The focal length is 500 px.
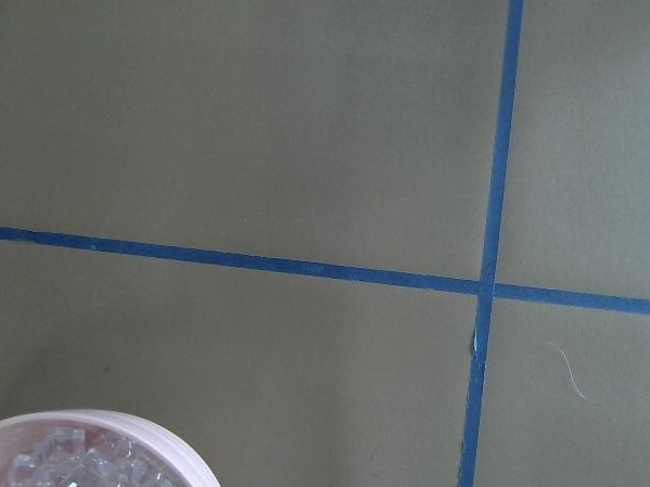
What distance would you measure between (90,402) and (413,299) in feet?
0.811

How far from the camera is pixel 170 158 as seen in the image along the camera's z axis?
376 millimetres

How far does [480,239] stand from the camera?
1.160ft

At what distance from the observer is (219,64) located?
37.8 cm

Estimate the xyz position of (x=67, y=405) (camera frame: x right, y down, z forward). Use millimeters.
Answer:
(-189, 119, 370)

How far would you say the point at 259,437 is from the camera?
1.171 feet

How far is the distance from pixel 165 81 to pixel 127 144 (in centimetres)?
5.5

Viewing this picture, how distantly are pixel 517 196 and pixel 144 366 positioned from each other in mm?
294

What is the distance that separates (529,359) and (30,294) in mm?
366

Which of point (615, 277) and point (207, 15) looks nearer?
point (615, 277)

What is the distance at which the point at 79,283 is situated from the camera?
376mm

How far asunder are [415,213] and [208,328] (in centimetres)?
17.1

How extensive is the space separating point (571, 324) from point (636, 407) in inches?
2.77

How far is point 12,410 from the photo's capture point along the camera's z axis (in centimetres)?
37.3

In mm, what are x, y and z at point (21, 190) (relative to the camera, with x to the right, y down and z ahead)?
(-230, -40, 384)

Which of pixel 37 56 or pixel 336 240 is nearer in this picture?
pixel 336 240

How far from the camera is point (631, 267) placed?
34.4cm

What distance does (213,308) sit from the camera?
366mm

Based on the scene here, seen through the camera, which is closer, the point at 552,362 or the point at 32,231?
the point at 552,362

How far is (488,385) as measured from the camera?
0.347m

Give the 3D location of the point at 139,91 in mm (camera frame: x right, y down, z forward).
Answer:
(-140, -114, 382)
